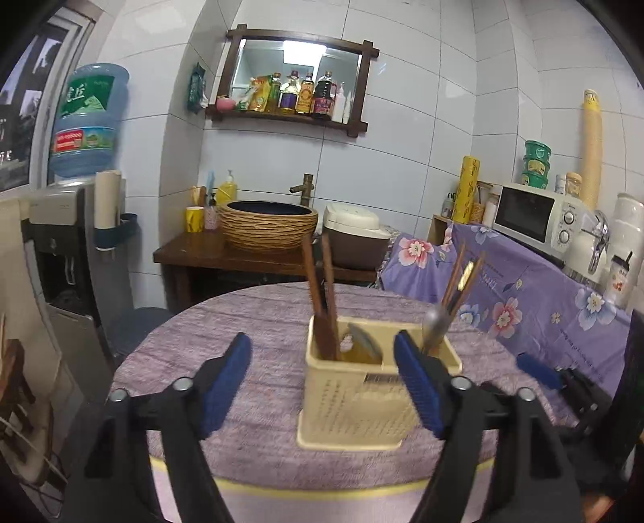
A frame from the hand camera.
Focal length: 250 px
The spot at x=522, y=376 and the spot at x=374, y=155: which of them is farther from the lens? Reply in plain English.

I think the spot at x=374, y=155.

What depth does the camera see the spot at x=114, y=247 at? Reply in plain English.

About 0.549m.

Camera distance of the spot at x=481, y=98? Reply in plain English.

Estimated at 0.989m.

If you measured from the camera, would the spot at x=262, y=251 or the spot at x=205, y=412 be closer? Reply in plain English.

The spot at x=205, y=412 is nearer.

Would the spot at x=235, y=86 be more than 0.5m from the camera in this shot? Yes or no?

yes

